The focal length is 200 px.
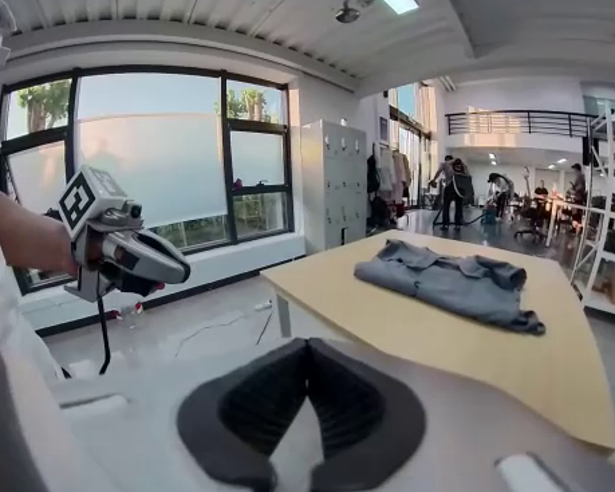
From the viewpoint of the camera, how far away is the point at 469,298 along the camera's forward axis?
0.451 meters

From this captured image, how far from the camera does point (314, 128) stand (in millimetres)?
2258

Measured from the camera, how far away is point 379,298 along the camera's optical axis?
0.530 m

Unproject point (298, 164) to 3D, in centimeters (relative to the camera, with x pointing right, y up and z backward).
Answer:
(-13.1, 112.6, -265.7)

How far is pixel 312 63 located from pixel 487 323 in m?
3.311

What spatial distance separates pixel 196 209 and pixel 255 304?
1.313 meters

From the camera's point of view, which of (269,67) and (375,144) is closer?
(269,67)

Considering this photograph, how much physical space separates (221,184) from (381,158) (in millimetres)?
2643

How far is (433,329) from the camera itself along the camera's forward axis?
1.260ft

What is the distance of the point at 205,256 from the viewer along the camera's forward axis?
213.7 centimetres

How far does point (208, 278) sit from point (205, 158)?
1.388 meters

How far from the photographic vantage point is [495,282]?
51.1 centimetres

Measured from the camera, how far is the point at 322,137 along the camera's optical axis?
2.206 m

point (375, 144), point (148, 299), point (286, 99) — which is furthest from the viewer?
point (375, 144)

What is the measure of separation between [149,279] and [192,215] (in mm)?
2316

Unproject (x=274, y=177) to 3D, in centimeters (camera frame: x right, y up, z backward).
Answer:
(-47.5, 96.5, -274.5)

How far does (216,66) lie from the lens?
5.881 ft

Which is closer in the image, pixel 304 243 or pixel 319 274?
pixel 319 274

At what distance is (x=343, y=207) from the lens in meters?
2.645

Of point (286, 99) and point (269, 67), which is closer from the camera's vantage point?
point (269, 67)

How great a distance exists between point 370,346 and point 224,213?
7.913 feet

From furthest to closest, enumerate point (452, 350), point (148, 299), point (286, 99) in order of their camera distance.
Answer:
point (286, 99) > point (148, 299) > point (452, 350)

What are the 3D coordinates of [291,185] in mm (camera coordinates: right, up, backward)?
(-235, 878, -2862)
